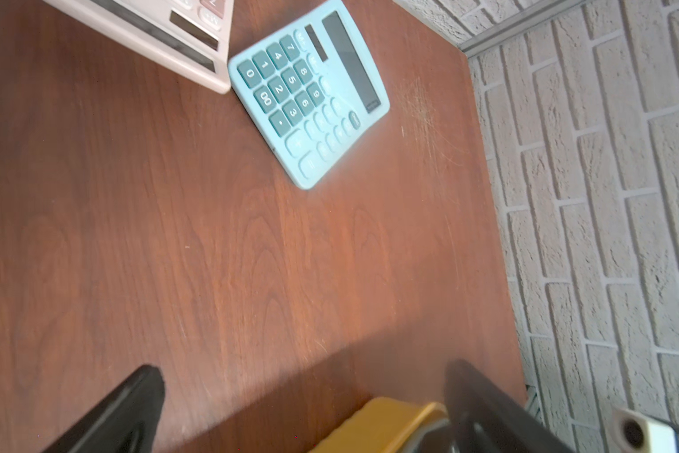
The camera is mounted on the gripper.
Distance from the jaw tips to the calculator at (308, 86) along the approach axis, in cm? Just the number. 22.8
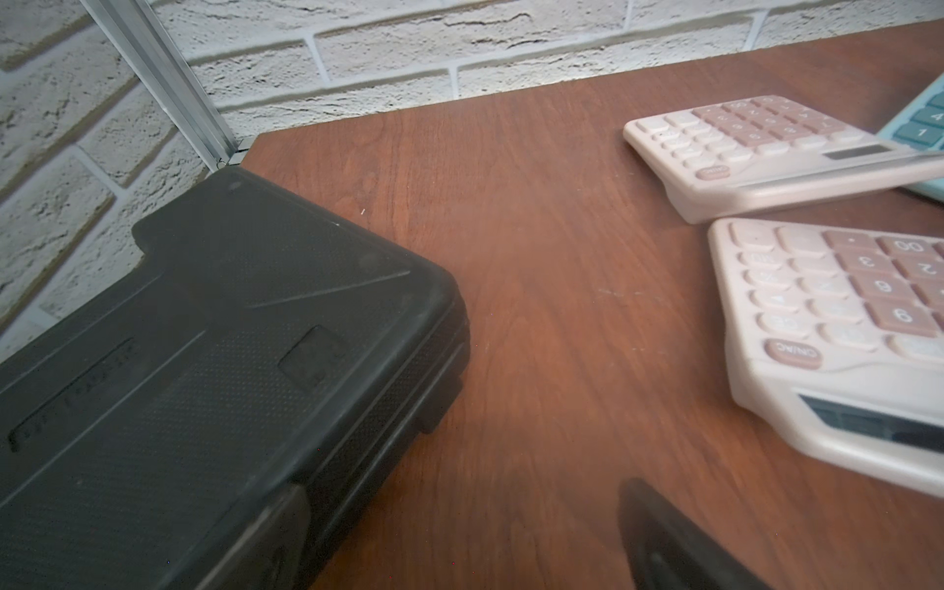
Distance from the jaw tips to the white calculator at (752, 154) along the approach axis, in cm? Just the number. 16.1
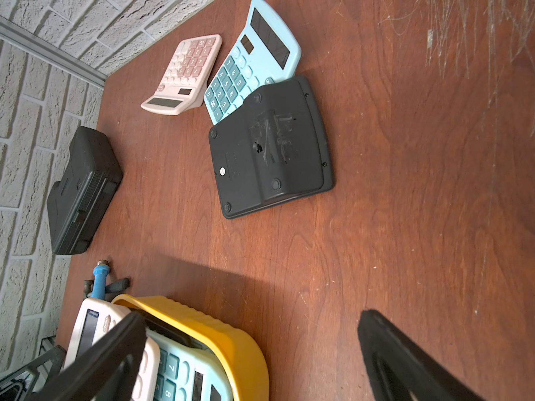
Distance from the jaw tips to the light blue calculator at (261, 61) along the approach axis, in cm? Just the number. 24.9
